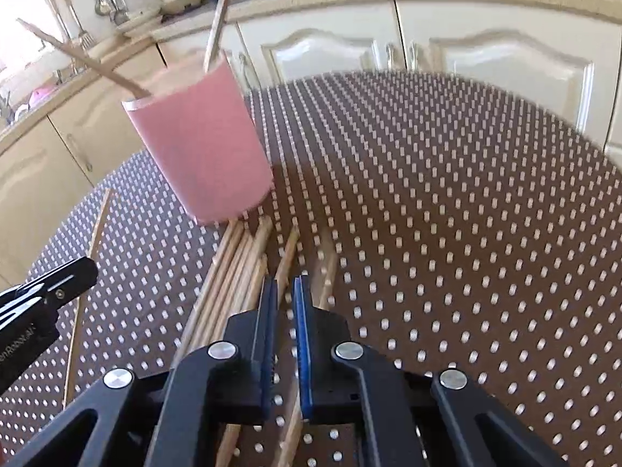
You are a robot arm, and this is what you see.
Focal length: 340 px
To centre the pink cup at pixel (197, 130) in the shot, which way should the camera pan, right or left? left
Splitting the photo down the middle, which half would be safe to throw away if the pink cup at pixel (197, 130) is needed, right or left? right
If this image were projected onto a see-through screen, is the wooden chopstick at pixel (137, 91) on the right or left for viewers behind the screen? right
